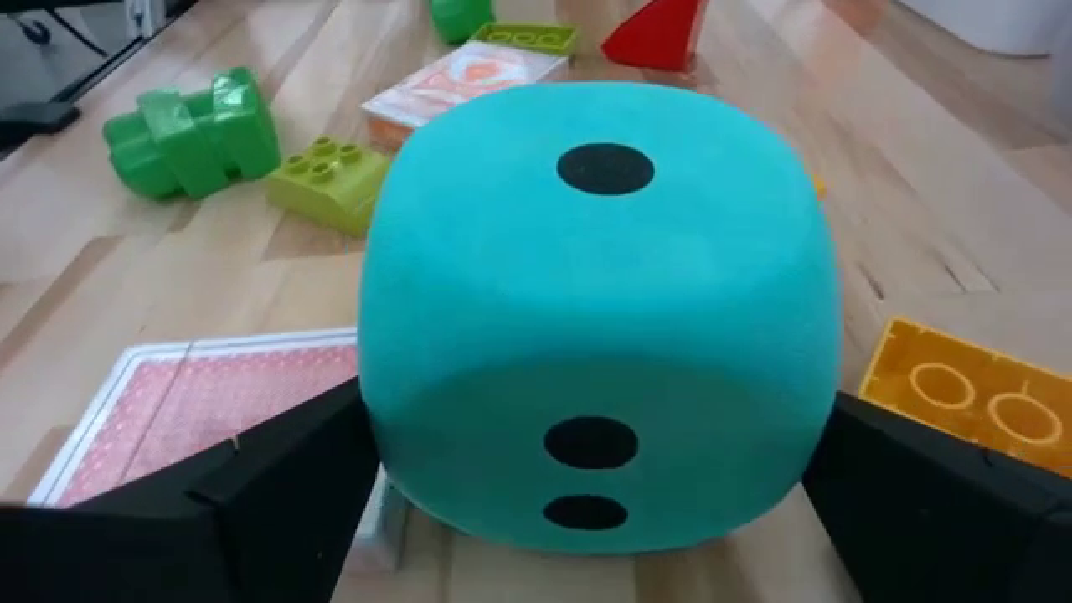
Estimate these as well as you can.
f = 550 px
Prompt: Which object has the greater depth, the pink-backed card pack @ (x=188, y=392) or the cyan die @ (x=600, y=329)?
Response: The pink-backed card pack.

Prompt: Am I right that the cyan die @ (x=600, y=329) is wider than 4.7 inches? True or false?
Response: False.

